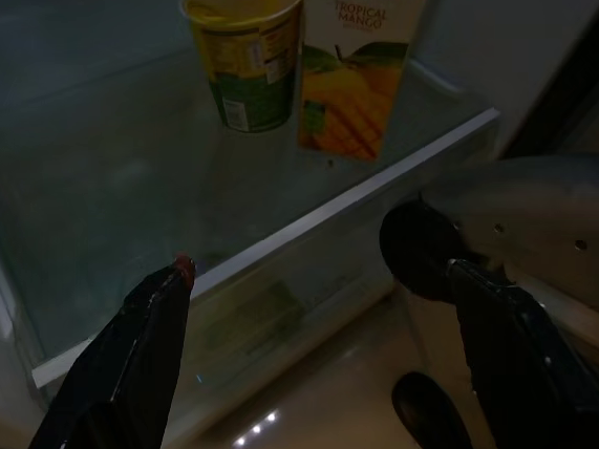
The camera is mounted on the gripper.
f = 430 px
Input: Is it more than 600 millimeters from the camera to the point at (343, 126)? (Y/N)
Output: N.
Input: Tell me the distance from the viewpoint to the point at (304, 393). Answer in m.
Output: Around 0.591 meters.
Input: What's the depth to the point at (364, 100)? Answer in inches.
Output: Around 11.7 inches.
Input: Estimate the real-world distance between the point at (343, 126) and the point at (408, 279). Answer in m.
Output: Around 0.148 meters.
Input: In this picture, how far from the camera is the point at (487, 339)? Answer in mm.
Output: Around 89 millimeters.
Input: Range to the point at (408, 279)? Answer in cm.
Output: Around 37.7 centimeters.
